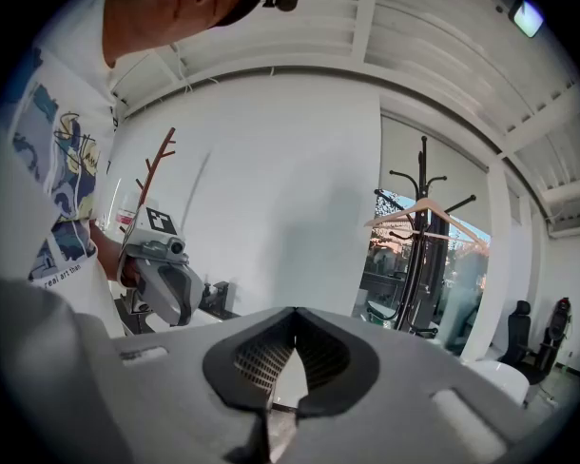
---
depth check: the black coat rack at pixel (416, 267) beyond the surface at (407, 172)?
no

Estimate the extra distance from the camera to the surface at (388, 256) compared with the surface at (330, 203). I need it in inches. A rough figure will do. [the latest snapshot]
8 inches

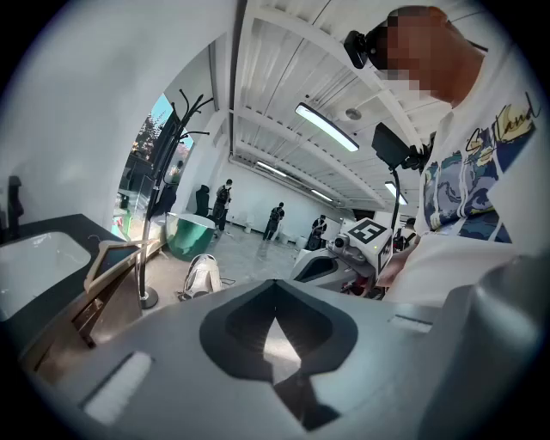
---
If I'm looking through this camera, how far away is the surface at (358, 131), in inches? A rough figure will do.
67 inches

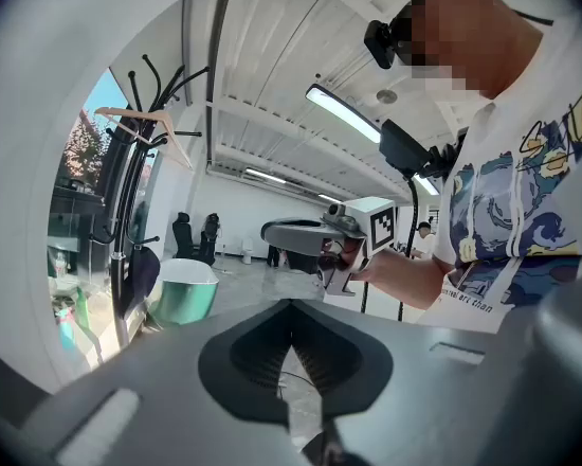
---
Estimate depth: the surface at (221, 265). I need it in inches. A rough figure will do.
146 inches

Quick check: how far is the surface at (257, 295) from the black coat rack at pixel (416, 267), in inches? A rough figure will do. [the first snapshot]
30 inches

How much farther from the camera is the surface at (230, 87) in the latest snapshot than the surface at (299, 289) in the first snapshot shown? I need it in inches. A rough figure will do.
33 inches

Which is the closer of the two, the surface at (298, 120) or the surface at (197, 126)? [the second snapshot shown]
the surface at (197, 126)

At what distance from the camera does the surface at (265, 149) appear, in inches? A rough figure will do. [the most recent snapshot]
127 inches

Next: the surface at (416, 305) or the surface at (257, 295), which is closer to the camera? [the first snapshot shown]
the surface at (257, 295)

